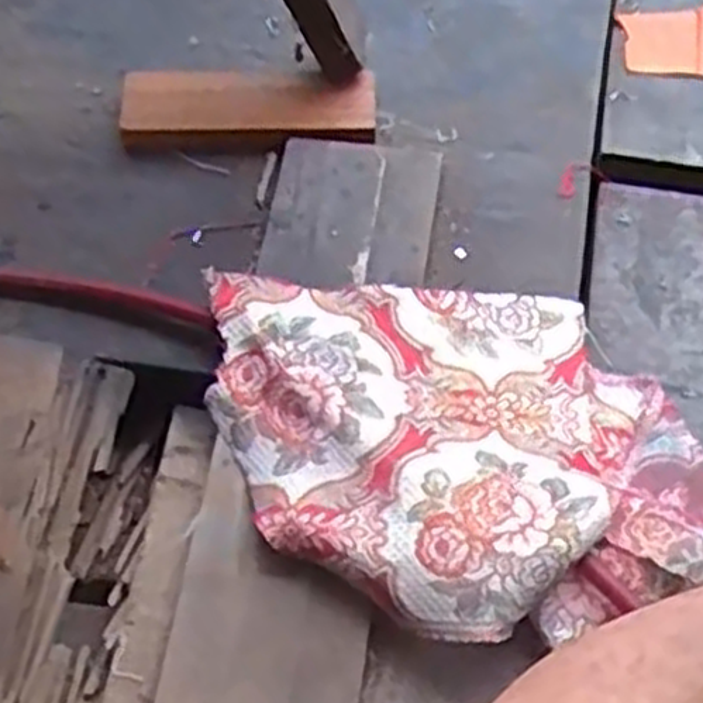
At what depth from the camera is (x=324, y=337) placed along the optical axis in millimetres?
637

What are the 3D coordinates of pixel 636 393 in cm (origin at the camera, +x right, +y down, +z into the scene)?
(17.3, 2.6, 62.5)

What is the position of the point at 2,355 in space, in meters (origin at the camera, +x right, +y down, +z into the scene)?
(-0.209, 0.003, 0.634)

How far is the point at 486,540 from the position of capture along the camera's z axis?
1.775 ft

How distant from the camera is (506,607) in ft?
1.738

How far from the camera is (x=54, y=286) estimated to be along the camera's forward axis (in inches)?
26.86

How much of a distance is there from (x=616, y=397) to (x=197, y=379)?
257 mm

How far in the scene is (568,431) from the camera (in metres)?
0.608

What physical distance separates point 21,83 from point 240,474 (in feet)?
1.230

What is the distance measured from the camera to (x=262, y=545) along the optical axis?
1.898 feet

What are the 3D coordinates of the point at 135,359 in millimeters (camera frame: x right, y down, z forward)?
(-134, 6, 657)

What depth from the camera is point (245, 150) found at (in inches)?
28.77

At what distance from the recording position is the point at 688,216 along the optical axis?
71.1cm

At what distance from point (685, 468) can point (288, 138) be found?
1.128 feet

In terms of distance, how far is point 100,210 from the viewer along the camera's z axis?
2.314 feet

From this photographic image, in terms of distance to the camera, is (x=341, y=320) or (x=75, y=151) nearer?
(x=341, y=320)

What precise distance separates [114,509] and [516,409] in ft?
0.875

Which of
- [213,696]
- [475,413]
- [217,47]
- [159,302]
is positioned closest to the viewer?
[213,696]

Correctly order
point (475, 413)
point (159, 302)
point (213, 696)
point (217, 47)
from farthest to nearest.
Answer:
point (217, 47)
point (159, 302)
point (475, 413)
point (213, 696)

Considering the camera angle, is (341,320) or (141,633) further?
(341,320)

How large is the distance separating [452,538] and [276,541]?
9.6 centimetres

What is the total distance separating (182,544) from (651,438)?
27.7cm

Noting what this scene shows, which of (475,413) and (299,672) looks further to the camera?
(475,413)
